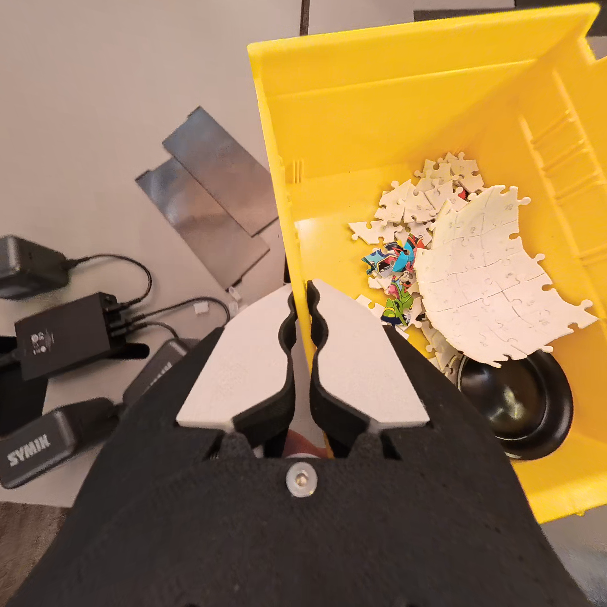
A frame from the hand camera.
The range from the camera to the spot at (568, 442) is 18.8 cm.
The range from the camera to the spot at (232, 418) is 6.4 cm.
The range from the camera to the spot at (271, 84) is 14.9 cm.
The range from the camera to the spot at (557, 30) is 15.4 cm.
